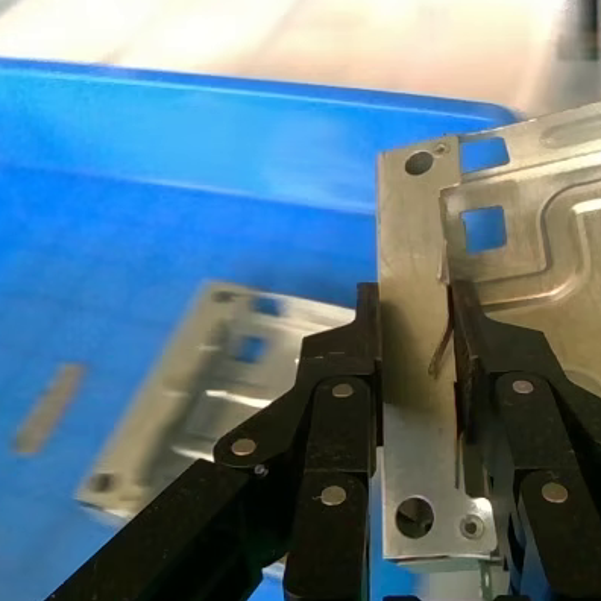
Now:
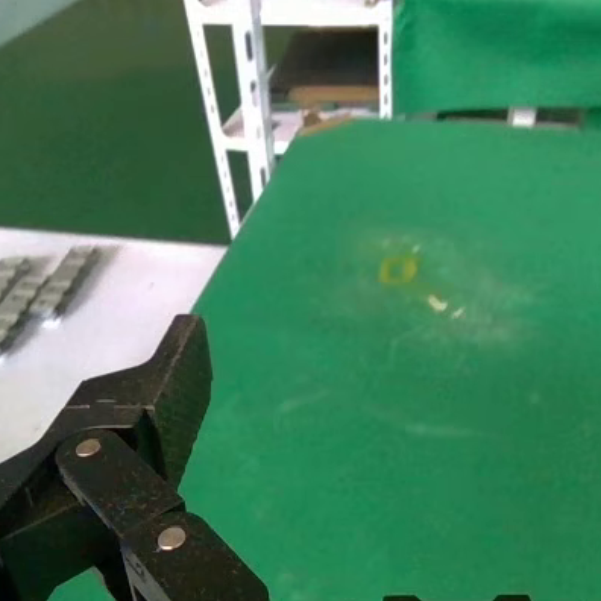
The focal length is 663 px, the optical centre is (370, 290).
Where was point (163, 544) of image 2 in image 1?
on the gripper
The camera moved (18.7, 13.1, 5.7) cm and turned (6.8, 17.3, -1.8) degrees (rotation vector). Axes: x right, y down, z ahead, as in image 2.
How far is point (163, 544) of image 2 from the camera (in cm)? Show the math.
Match in image 1: it moves with the camera, so can't triangulate
Depth: about 8.6 cm
